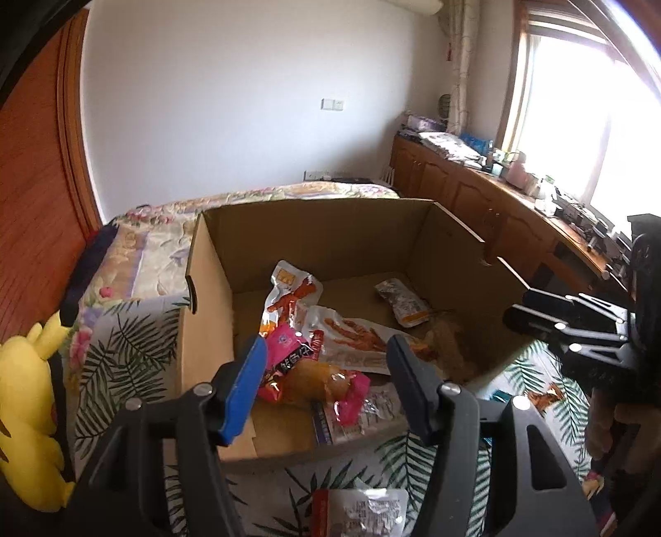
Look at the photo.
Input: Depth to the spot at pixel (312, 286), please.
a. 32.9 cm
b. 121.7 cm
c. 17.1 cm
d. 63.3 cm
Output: a.
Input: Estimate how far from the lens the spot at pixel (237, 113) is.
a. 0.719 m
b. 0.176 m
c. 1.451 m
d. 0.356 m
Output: c.
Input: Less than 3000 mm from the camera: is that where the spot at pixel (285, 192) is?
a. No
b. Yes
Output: b.
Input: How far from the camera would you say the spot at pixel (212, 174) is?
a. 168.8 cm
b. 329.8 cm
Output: a.
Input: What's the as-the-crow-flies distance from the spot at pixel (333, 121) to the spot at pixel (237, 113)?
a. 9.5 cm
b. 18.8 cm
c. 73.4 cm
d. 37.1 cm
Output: c.
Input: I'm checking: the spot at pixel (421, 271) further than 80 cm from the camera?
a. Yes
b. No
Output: b.
